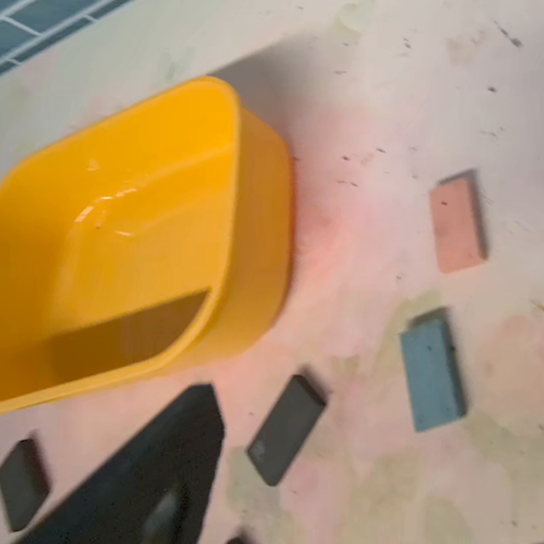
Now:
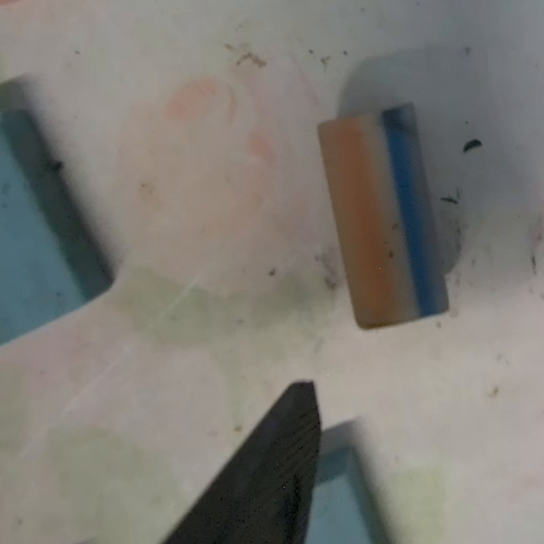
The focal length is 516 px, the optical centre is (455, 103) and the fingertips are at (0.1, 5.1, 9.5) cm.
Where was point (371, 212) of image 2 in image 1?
out of view
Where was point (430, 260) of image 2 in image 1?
out of view
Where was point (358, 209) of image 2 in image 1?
out of view
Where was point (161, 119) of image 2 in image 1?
[499, 333]
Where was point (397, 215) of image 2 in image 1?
out of view
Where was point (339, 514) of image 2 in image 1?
out of view
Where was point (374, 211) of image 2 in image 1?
out of view
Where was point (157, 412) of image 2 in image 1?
[475, 497]
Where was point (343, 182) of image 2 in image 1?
out of view
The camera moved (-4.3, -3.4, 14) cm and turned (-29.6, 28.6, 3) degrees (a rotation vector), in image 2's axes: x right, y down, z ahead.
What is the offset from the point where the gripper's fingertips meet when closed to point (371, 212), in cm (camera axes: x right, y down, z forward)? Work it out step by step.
In image 1: out of view, so can't triangulate
Estimated depth ≈ 11.3 cm
Right of the camera ≈ -1.8 cm
Down from the camera ≈ 2.2 cm
Offset = (right, down, depth) - fingertips = (-1.8, 2.2, 11.3) - (0.1, 5.1, 9.5) = (-1.9, -2.9, 1.8) cm
If I closed now, would that point be between the fingertips? no
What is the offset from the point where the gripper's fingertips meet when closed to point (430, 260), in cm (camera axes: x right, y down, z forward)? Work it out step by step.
In image 1: out of view, so can't triangulate
Estimated depth ≈ 11.5 cm
Right of the camera ≈ -0.6 cm
Down from the camera ≈ 3.3 cm
Offset = (right, down, depth) - fingertips = (-0.6, 3.3, 11.5) - (0.1, 5.1, 9.5) = (-0.7, -1.8, 2.0) cm
If I closed now, would that point be between the fingertips? no
